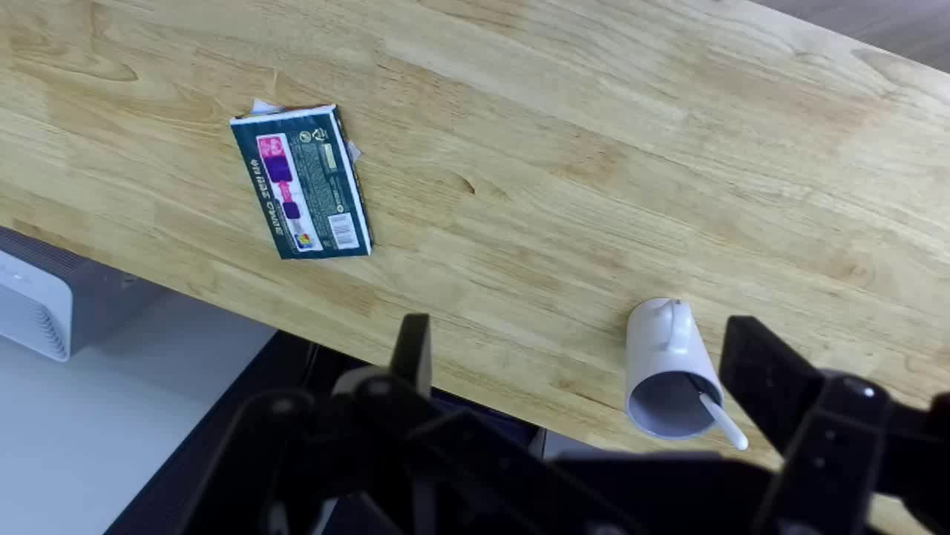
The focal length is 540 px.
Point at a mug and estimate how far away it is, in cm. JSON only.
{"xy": [657, 342], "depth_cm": 50.7}
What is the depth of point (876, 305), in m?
0.54
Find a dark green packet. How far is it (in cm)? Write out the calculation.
Location: (300, 186)
Opposite edges: (280, 107), (333, 258)
Apparent span = √((333 − 280)² + (258 − 107)²) = 160 px
Actual span ≈ 16.3 cm
Depth = focal length × actual span / apparent span = 540 × 16.3 / 160 = 55.0 cm
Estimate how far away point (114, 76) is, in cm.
57.4
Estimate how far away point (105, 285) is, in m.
1.12
